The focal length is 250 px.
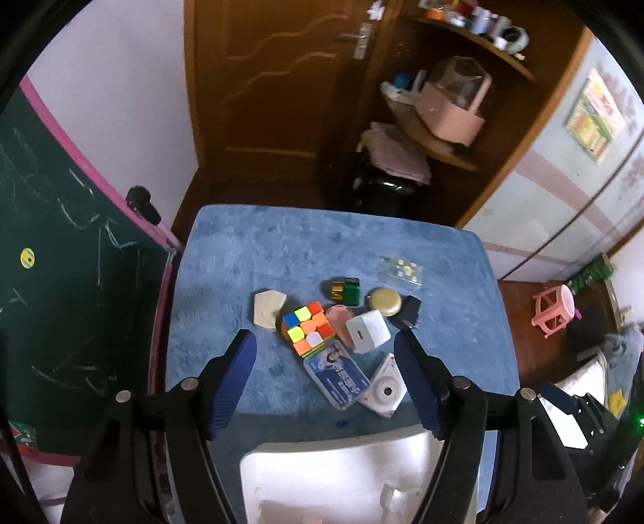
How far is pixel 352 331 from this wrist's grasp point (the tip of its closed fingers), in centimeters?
22.4

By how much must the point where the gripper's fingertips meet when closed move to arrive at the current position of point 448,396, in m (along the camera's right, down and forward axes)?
(0.043, 0.008, -0.063)

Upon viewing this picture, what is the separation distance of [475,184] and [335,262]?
66.8 cm

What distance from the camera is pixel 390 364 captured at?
1.124 feet

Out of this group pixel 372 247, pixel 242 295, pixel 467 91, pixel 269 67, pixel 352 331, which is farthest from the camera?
pixel 269 67

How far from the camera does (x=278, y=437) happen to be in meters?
0.281

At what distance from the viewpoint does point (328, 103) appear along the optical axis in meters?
1.013

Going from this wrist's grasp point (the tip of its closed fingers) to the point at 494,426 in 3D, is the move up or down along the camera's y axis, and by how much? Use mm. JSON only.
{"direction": "down", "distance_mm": 20}

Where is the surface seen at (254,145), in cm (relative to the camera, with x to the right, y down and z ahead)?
(-38.1, -68.7, 121.9)

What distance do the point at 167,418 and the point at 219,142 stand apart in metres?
1.455

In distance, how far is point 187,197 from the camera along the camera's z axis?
1184 mm

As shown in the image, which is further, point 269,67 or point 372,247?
point 269,67

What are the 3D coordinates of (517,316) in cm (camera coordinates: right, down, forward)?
(134.9, 32.7, 130.0)

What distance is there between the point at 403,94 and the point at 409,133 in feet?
1.016

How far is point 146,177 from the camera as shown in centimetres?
75.8

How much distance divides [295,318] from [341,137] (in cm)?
117.7

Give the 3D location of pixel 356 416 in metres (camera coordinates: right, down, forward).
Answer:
(0.048, 0.214, 0.312)

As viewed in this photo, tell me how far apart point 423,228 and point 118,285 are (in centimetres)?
64.3

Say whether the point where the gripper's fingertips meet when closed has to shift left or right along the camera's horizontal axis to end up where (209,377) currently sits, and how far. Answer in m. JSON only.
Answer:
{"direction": "left", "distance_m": 0.041}

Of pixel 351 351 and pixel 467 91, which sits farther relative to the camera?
pixel 467 91

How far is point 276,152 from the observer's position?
127.3 centimetres

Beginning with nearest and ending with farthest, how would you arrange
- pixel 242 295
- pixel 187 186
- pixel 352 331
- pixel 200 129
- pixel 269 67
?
pixel 352 331 → pixel 242 295 → pixel 269 67 → pixel 200 129 → pixel 187 186

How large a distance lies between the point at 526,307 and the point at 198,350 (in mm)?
1990

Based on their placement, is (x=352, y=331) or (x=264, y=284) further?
(x=264, y=284)

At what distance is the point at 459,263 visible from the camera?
0.486m

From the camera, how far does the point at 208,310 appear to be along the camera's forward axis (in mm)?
349

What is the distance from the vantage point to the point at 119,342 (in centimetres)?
32.8
